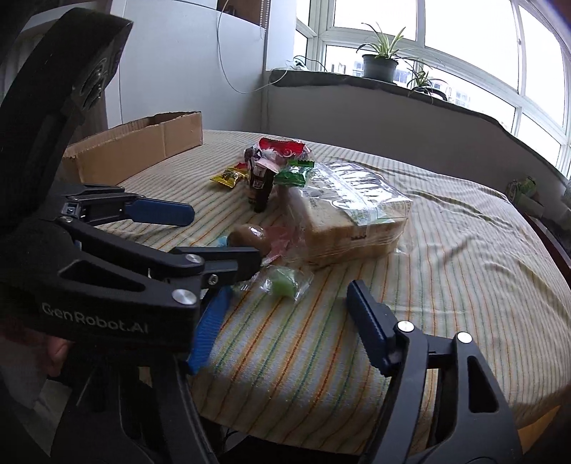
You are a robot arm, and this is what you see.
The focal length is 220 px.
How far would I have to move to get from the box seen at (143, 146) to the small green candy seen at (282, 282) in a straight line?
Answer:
270 mm.
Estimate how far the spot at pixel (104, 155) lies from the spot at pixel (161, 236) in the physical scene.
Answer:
159 mm.
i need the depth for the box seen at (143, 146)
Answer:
240 mm.
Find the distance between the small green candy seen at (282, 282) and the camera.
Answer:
112 mm.
